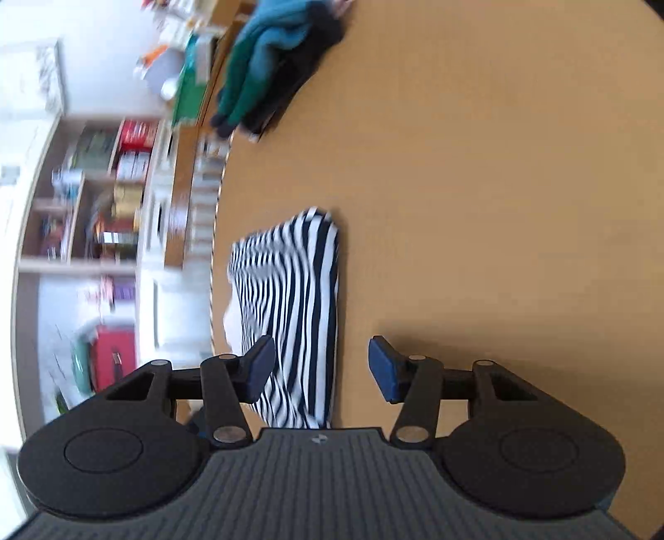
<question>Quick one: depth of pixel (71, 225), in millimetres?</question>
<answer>1188 millimeters</answer>
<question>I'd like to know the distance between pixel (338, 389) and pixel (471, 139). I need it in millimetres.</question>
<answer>191 millimeters</answer>
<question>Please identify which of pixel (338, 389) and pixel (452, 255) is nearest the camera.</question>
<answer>pixel (452, 255)</answer>
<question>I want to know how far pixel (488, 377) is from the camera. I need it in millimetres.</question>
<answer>79 millimeters</answer>
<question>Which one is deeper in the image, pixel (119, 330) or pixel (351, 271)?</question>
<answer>pixel (119, 330)</answer>
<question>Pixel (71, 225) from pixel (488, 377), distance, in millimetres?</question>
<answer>1802 millimeters</answer>
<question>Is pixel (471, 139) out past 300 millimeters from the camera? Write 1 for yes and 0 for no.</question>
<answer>0</answer>
